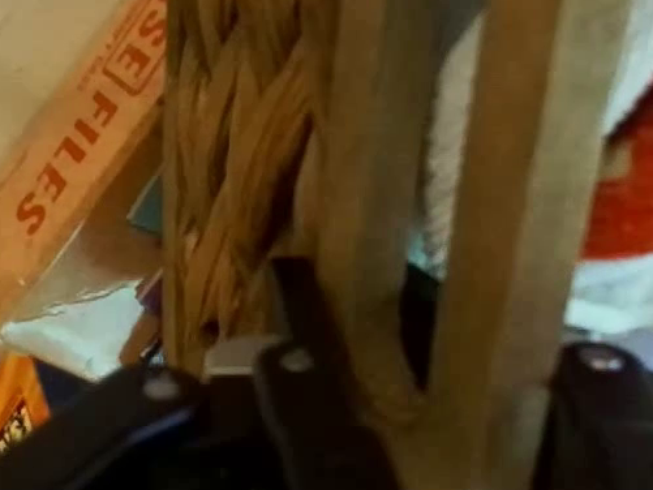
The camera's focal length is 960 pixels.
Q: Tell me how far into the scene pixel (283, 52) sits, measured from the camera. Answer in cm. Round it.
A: 15 cm.
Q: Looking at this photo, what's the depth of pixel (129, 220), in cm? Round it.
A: 24 cm.
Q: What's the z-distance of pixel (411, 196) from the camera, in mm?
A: 135 mm.
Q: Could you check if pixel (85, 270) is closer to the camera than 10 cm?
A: No.
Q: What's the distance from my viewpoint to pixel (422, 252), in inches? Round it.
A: 6 in.
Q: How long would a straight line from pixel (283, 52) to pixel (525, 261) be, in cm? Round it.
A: 6 cm.
